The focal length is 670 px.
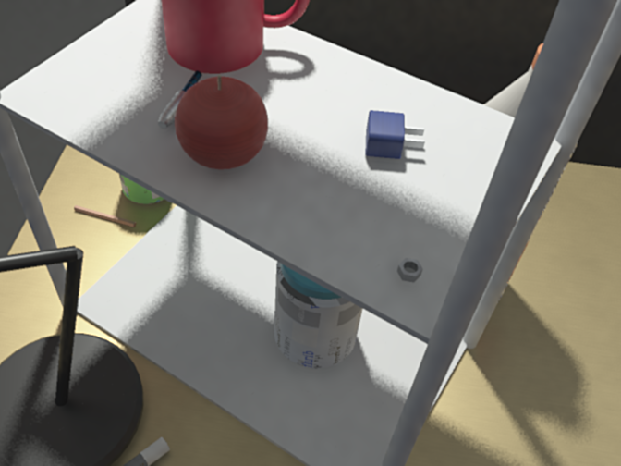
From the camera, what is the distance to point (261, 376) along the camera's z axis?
68.3 cm

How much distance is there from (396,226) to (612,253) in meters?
0.488

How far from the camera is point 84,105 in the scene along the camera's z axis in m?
0.501

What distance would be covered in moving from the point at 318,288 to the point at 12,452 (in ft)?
1.047

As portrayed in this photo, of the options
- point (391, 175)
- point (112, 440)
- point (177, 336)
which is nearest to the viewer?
point (391, 175)

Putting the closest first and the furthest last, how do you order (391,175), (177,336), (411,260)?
(411,260)
(391,175)
(177,336)

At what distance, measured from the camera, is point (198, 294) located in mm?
742

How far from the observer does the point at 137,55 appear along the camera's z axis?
543 mm

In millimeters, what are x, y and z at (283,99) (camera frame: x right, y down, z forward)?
(-21, -103, 518)

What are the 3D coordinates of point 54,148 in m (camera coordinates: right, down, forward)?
(-0.680, -0.224, 1.756)

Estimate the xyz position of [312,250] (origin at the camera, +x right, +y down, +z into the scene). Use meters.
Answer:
(0.001, 0.011, 0.426)

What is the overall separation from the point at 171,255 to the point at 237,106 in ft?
1.248

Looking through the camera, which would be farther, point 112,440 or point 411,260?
point 112,440

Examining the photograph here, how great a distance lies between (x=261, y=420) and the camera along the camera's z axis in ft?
2.144

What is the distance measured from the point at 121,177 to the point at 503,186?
61.0 centimetres

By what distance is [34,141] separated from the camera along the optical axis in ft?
5.797

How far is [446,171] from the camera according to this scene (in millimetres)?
478

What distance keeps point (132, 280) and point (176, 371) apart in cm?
12.7

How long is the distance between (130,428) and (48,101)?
1.027ft

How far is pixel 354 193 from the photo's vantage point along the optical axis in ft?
1.507

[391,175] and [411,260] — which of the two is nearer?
[411,260]

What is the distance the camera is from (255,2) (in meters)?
0.507
